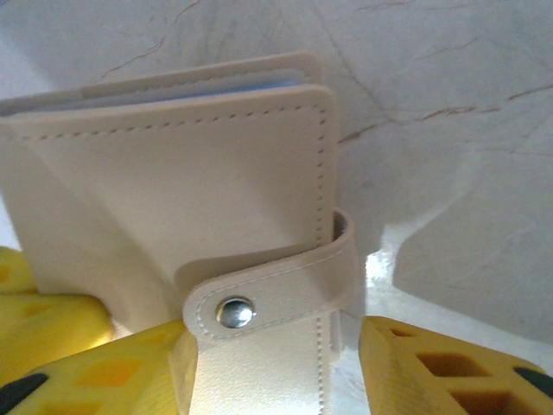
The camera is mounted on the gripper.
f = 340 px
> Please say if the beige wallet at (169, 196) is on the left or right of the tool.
left
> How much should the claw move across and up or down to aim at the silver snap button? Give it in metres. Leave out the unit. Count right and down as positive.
(-0.010, -0.014)
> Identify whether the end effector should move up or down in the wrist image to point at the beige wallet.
up
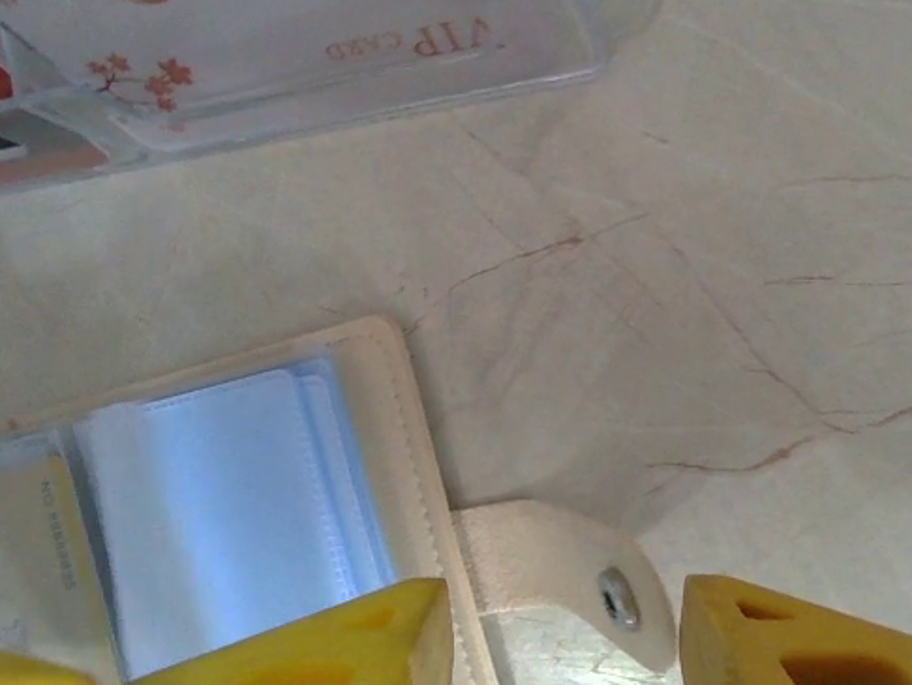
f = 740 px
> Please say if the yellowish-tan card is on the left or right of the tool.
left
